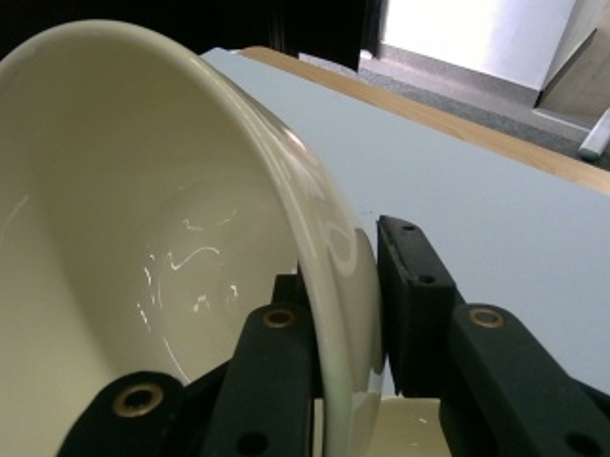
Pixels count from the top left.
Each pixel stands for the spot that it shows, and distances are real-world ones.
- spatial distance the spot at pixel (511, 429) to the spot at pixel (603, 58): 262.7 centimeters
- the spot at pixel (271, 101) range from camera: 47.8 centimeters
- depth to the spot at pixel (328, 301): 6.9 centimeters
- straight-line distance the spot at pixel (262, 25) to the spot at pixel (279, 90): 129.2 centimeters
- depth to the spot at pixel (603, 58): 202.4 centimeters
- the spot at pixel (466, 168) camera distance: 38.5 centimeters
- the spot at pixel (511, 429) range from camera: 4.9 centimeters
